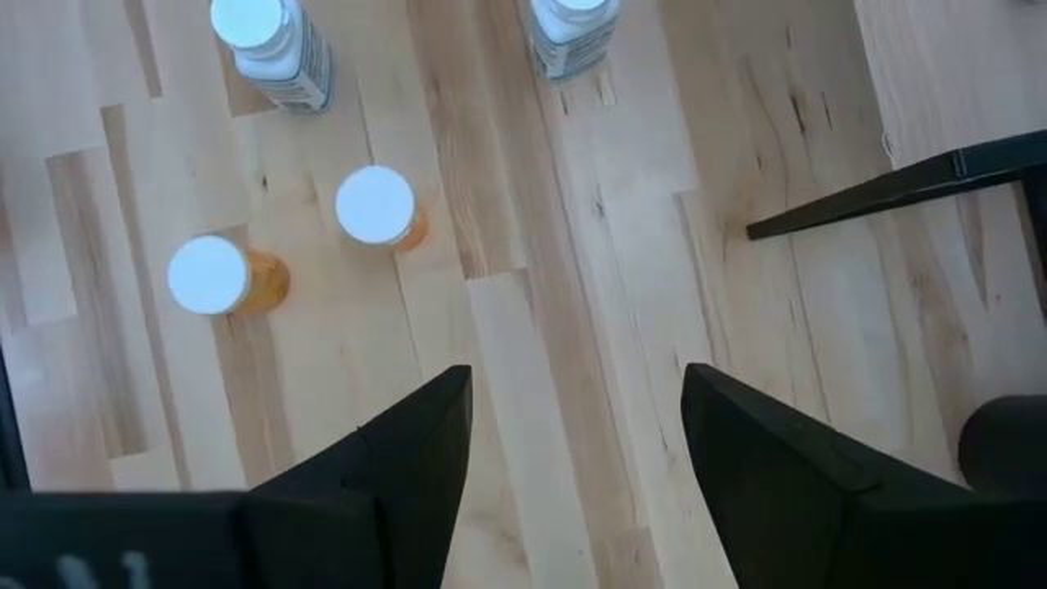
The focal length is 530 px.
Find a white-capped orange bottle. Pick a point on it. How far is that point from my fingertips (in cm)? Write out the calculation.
Where the fingertips would meet: pixel (581, 389), depth: about 10.9 cm
White-capped orange bottle: pixel (226, 278), depth: about 29.8 cm
Forward = object depth - fingertip depth = 29.8 - 10.9 = 18.9 cm
Right of the fingertips: about -18.2 cm
Down from the fingertips: about -3.0 cm
Straight-line distance = sqrt(forward^2 + right^2 + down^2) = sqrt(18.9^2 + (-18.2)^2 + (-3.0)^2) = 26.4 cm
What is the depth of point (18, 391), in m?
0.358
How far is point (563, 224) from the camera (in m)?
0.370
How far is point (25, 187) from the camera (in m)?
0.362
